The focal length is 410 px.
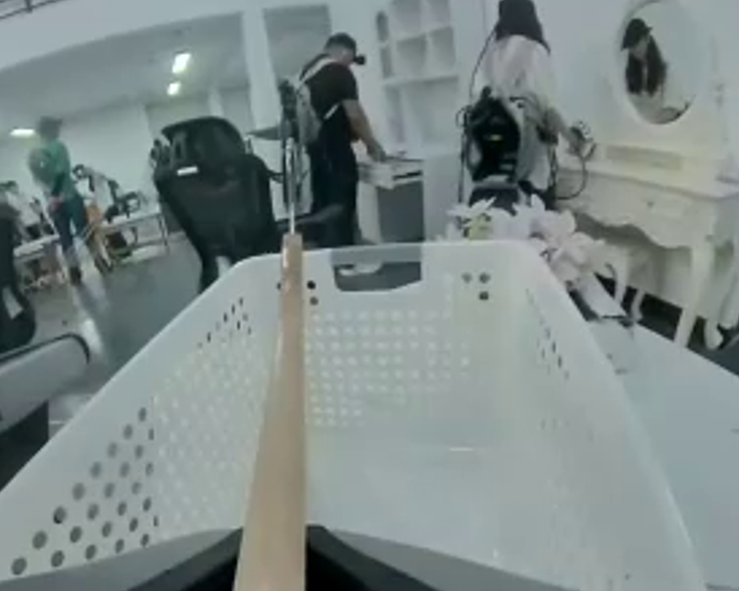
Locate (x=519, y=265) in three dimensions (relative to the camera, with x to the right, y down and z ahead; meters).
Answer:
(0.120, -0.024, 0.328)

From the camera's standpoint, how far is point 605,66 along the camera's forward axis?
1862 mm

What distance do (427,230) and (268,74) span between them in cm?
249.9

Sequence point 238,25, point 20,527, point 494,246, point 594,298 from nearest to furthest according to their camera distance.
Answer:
point 20,527
point 494,246
point 594,298
point 238,25

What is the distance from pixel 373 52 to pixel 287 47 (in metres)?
1.495

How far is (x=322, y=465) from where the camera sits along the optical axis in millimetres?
382

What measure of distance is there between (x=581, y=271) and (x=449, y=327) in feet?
0.712

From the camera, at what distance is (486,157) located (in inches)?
72.09

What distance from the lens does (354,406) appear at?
406mm

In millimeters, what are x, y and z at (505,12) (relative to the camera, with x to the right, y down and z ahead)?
(634, -1224, 1614)

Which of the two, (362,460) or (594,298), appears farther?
(594,298)

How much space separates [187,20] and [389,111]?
2.162 meters

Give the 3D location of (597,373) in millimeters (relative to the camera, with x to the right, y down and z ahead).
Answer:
(107, 34, 182)

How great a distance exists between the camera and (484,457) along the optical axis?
1.250 feet

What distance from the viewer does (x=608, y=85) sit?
1883 mm

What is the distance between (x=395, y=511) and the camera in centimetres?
33.5

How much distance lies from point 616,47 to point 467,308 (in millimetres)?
2200

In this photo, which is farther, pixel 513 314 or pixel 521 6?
pixel 521 6

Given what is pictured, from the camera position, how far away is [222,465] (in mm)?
292

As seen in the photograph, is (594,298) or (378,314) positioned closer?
(378,314)

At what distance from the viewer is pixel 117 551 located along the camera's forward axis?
175mm

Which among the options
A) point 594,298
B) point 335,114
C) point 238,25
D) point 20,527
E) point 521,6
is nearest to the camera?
point 20,527

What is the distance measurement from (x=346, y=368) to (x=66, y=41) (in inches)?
169.66
